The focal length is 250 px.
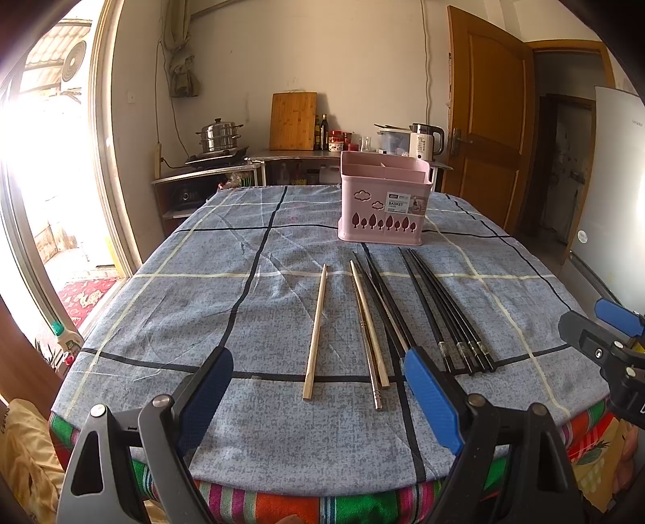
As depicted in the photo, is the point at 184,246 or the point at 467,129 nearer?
the point at 184,246

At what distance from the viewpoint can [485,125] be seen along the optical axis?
110.2 centimetres

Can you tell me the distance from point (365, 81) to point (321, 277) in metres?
1.731

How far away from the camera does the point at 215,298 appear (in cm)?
28.4

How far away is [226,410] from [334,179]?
1643mm

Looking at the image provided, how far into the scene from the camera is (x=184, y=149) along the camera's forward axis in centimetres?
148.5

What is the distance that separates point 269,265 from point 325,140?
4.955 feet

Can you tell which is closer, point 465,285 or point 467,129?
point 465,285

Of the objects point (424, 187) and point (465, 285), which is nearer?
point (465, 285)

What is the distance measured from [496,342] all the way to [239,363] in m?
0.268

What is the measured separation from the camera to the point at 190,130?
1429 millimetres

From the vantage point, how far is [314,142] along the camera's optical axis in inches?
59.21

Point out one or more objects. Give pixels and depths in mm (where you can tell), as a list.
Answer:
- bright glass door (40, 161)
- pink divided utensil basket (383, 201): 366 mm
- blue checked cloth (201, 282): 309 mm

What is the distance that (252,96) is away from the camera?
1.348 metres

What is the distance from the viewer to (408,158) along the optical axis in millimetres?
399

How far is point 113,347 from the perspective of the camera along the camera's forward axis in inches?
8.06

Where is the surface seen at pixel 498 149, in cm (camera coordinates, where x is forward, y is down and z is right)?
(118.0, -90.9, 122.2)

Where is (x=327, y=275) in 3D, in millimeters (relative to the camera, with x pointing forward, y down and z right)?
(321, -8, 10)
